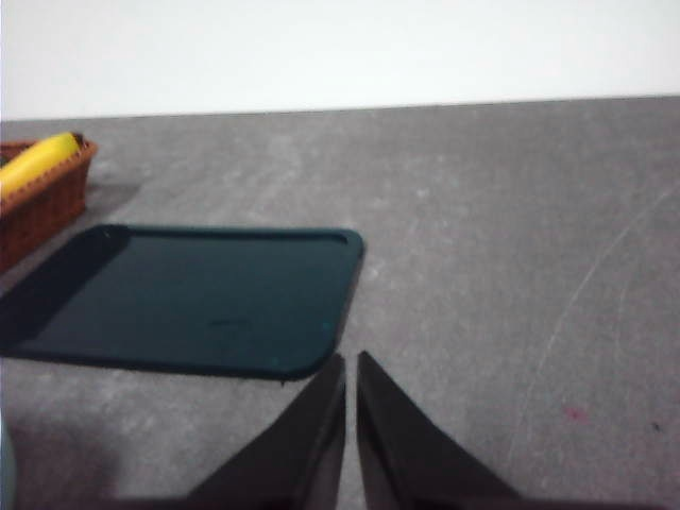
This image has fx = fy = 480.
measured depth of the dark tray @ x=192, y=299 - 35 centimeters
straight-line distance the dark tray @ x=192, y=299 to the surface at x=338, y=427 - 28 centimeters
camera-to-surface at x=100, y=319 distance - 34 centimeters
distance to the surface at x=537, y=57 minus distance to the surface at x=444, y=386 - 37 centimeters
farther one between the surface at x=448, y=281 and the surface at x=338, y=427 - The surface at x=448, y=281
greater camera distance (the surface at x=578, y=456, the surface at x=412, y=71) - The surface at x=412, y=71
